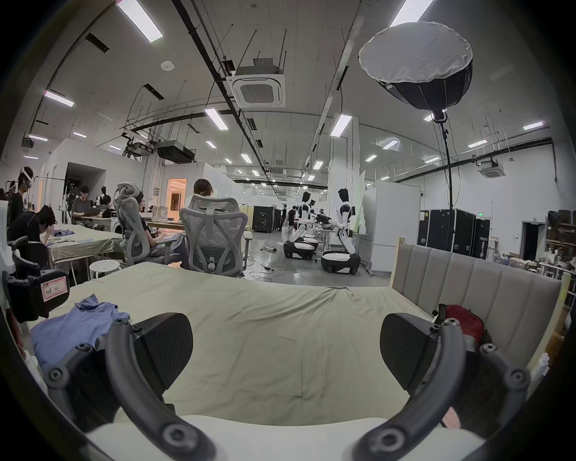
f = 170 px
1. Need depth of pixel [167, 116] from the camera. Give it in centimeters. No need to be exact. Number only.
460
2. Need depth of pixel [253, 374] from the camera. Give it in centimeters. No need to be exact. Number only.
37
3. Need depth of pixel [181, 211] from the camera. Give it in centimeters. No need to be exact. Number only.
106
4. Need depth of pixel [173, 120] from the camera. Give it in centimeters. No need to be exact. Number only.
359
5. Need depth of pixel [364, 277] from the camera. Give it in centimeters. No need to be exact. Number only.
272
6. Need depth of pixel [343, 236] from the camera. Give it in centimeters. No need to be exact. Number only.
299
